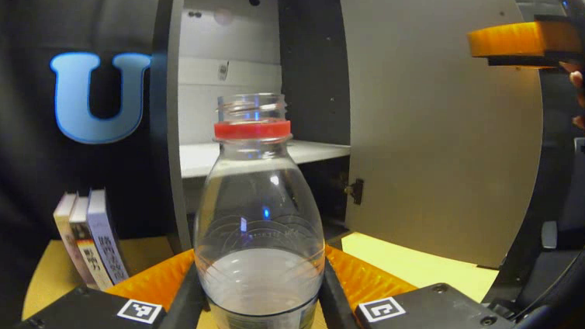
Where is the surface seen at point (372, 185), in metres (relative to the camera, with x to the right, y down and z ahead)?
(0.161, 0.052, 0.486)

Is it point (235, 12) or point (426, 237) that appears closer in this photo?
point (426, 237)

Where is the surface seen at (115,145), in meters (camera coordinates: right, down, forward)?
(-0.496, -0.044, 0.569)

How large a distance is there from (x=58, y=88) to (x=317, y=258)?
2.528 ft

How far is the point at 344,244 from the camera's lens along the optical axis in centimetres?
67.1

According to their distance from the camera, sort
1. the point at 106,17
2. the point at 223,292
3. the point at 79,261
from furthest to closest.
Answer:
the point at 106,17, the point at 79,261, the point at 223,292

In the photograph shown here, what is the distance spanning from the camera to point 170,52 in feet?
0.80

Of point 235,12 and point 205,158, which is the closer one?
point 205,158

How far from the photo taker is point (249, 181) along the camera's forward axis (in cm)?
9.6

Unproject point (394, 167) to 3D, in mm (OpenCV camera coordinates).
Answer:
(190, 12, 437)

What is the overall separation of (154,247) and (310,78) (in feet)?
2.26

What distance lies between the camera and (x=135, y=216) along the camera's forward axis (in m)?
0.64

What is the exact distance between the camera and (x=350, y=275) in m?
0.11

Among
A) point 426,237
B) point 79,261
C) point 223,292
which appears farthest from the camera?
point 426,237

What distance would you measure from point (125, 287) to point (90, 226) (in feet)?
0.97

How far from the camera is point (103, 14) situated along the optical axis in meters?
0.45

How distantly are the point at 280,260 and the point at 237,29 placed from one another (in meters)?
0.68

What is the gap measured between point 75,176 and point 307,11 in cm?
83.9

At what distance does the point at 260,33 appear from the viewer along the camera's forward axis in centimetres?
61.8

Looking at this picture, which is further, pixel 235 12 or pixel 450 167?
pixel 235 12

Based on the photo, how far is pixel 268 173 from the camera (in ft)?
0.32

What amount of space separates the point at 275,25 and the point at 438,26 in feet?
1.68

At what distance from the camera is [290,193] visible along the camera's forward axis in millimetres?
101
